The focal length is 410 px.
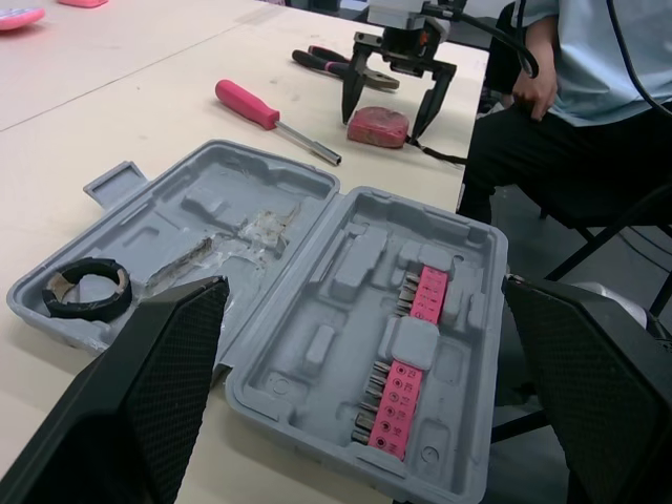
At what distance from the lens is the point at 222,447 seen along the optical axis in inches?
7.32

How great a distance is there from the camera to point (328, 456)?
0.556ft

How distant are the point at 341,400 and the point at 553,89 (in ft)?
3.048

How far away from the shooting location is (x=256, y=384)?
0.199 metres

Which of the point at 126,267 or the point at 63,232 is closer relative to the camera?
the point at 126,267

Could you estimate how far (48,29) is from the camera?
0.556 metres

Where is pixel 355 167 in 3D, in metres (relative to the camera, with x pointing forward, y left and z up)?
(0.388, -0.021, 0.079)

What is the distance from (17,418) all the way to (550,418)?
21.6 centimetres

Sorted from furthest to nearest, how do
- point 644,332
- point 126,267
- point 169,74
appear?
point 169,74
point 126,267
point 644,332

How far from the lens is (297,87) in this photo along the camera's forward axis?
509 mm

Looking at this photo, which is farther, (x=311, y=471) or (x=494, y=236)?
(x=494, y=236)

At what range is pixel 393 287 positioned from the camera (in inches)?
10.12

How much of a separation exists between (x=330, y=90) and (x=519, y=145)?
0.644m

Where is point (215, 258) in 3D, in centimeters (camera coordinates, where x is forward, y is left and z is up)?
(26.3, 7.5, -0.5)

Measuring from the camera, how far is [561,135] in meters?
0.959

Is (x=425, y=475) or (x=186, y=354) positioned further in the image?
(x=425, y=475)

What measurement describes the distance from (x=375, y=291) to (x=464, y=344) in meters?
0.060

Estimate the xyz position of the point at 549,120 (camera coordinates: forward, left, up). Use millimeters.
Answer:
(961, -514, 311)

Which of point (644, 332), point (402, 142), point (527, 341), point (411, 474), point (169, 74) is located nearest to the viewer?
point (644, 332)

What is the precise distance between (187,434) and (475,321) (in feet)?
0.628

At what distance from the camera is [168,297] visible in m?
0.079

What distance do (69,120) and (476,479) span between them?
43.9 cm

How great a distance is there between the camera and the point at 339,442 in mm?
184
